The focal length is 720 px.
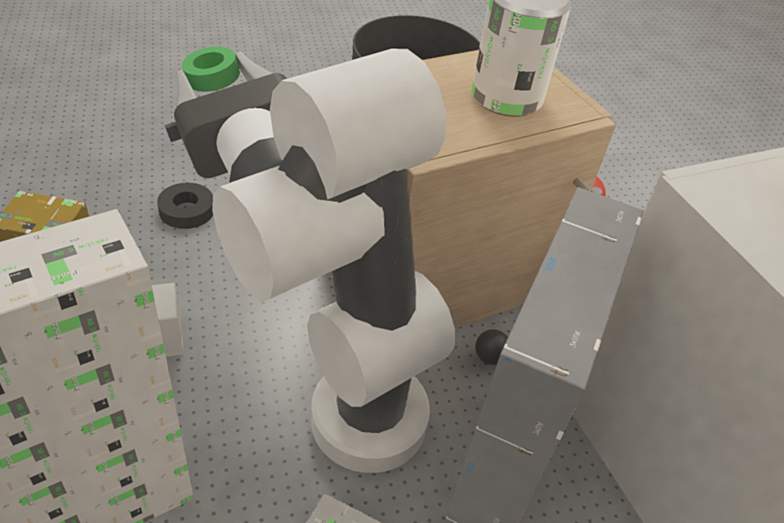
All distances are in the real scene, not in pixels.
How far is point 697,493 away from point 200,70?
598 mm

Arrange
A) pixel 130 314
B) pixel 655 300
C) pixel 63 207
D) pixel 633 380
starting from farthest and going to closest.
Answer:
pixel 63 207 → pixel 633 380 → pixel 655 300 → pixel 130 314

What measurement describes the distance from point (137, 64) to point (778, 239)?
1.00 meters

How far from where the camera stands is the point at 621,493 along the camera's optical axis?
0.71 metres

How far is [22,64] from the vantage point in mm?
1140

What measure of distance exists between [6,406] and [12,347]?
0.175 ft

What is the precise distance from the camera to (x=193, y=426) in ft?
2.35

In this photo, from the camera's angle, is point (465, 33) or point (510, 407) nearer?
point (510, 407)

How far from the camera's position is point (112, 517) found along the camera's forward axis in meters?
0.61

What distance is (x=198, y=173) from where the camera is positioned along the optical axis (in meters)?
0.64

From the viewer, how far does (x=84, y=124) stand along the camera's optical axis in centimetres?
104.7

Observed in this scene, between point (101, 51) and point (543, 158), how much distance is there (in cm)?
83.8

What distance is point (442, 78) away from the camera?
2.450ft

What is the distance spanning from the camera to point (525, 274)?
2.729ft

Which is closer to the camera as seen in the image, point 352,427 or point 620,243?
point 620,243

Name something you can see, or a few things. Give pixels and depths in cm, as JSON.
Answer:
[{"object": "can", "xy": [518, 54], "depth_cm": 65.7}, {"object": "ball", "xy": [490, 346], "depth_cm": 78.4}]

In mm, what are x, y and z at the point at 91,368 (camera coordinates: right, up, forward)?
(-201, -71, 480)

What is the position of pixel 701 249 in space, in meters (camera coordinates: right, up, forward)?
(0.237, 0.009, 0.551)
